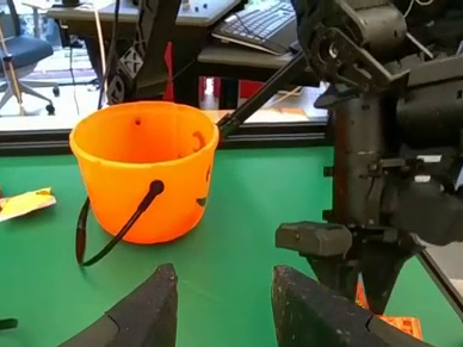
Q: need width of the orange bucket at (144, 142)
A) 2.5 centimetres
B) 8.2 centimetres
C) 4.6 centimetres
D) 14.9 centimetres
A: D)
Q: What is the distance between the camera and the orange bucket at (144, 142)?
A) 108.6 centimetres
B) 56.1 centimetres
A: B)
